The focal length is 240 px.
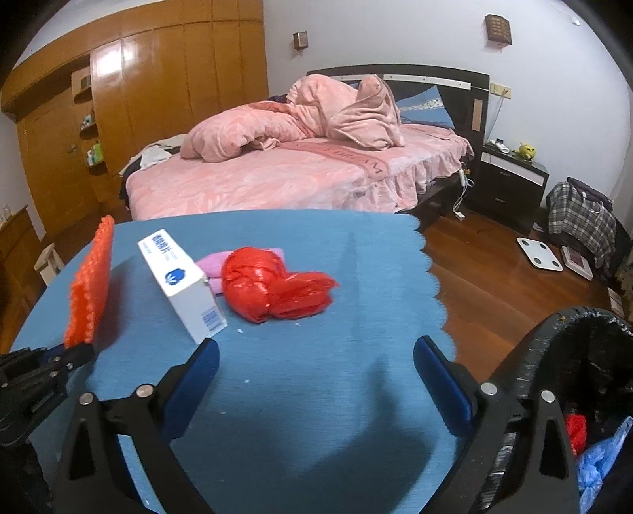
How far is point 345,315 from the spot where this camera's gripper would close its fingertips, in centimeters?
6.2

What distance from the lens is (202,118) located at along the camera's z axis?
7.736 ft

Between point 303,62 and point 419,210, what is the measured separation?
2551mm

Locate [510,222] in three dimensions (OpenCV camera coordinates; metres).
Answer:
(1.298, -0.322, 1.226)

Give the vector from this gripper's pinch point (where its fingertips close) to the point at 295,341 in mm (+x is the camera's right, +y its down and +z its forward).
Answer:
(-16, 15, 42)

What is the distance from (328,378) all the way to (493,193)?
168.8 cm

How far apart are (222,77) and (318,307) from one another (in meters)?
3.435

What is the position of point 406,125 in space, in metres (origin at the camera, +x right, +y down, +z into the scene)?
(0.616, -0.992, 1.370)

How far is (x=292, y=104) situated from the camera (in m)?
1.051

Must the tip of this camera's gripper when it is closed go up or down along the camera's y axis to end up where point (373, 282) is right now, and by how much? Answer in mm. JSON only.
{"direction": "up", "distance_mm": 25}

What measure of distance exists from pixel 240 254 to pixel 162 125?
10.029 ft

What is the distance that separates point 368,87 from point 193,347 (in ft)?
3.340

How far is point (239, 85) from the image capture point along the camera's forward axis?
242.5cm

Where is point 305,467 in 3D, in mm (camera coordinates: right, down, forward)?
(-6, 110, 102)

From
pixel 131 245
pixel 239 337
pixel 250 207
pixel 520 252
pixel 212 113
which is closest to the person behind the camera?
pixel 239 337

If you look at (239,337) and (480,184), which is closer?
(239,337)

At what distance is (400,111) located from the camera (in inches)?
56.96

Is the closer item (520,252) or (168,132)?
(520,252)

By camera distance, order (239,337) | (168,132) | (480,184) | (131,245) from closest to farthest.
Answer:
(239,337), (131,245), (480,184), (168,132)

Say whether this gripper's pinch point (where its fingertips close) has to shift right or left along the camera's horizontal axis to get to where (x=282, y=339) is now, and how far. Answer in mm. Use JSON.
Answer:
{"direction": "left", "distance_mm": 26}

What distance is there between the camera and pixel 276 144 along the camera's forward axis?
0.935m

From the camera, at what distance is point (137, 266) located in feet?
0.829

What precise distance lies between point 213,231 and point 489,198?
1667mm

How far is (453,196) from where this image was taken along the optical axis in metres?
1.302

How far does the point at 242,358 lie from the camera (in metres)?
0.160

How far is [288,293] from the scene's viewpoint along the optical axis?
0.167 metres

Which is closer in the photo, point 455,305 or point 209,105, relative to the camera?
point 455,305
